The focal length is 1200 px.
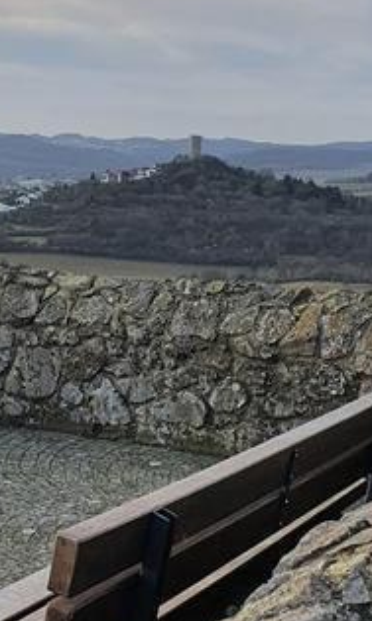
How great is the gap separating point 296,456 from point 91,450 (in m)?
3.87

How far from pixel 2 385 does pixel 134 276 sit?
1221 millimetres

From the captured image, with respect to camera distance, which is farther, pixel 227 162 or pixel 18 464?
pixel 227 162

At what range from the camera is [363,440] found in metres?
5.54

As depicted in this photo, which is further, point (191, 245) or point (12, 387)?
point (191, 245)

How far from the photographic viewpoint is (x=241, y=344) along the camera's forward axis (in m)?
7.96

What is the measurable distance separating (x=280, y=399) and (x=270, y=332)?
0.44m

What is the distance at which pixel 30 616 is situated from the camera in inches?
151

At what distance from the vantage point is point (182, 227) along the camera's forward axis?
1116 centimetres

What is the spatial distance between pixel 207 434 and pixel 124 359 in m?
0.77

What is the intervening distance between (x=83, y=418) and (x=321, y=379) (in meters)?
1.76

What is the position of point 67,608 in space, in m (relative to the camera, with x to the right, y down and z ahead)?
(-0.30, 0.76, 3.10)

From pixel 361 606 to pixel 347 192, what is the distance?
1321 centimetres

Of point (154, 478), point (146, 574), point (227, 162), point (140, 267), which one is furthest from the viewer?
point (227, 162)

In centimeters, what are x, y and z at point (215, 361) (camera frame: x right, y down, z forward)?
(20, 34, 808)

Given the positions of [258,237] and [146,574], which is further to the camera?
[258,237]

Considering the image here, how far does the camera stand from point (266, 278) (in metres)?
8.46

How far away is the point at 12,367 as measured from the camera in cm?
854

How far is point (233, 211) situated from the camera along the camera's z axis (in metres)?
12.1

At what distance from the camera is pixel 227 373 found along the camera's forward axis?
805cm

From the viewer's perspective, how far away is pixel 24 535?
20.9 ft

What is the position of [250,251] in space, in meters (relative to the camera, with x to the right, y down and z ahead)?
(0.55, -0.50, 10.23)

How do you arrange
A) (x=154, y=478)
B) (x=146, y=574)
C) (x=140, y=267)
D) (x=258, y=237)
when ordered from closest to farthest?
(x=146, y=574) < (x=154, y=478) < (x=140, y=267) < (x=258, y=237)
